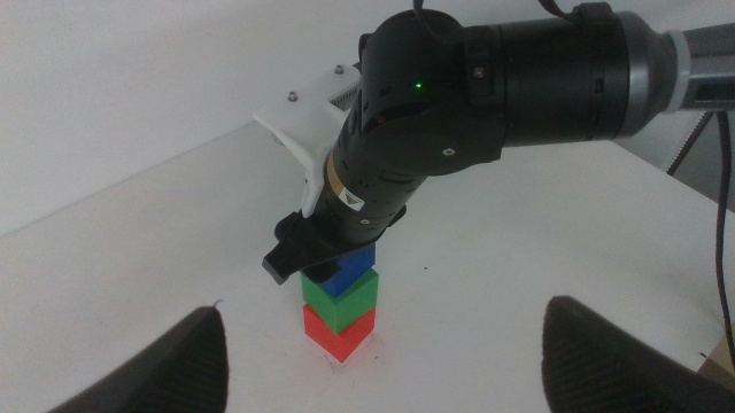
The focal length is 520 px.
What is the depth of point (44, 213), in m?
0.618
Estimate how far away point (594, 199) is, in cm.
64.8
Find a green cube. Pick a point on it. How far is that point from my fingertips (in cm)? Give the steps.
Where the fingertips would meet: pixel (389, 333), depth ≈ 11.9 cm
Green cube: pixel (340, 310), depth ≈ 44.5 cm
Ahead = object depth - fingertip depth = 44.5 - 11.9 = 32.6 cm
Right of the fingertips ≈ -3.2 cm
Down from the fingertips ≈ 5.8 cm
Distance = √(ahead² + right² + down²) = √(32.6² + (-3.2)² + 5.8²) = 33.3 cm
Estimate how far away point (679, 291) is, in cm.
56.4
